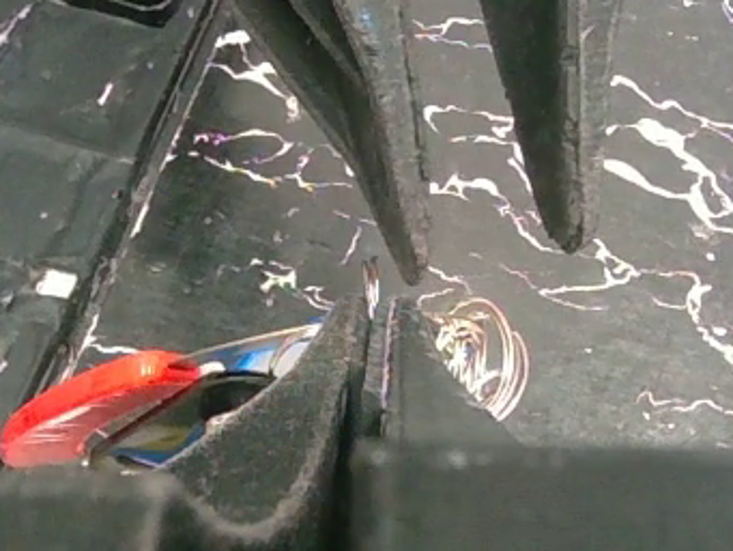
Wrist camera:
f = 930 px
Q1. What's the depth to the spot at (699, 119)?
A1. I'd estimate 38.9 centimeters.

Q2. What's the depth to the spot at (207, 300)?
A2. I'd estimate 31.5 centimeters.

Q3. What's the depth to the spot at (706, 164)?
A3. I'd estimate 37.8 centimeters.

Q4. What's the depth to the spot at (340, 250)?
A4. I'd estimate 33.1 centimeters.

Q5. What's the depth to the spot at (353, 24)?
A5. I'd estimate 15.3 centimeters.

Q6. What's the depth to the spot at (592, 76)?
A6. I'd estimate 16.3 centimeters.

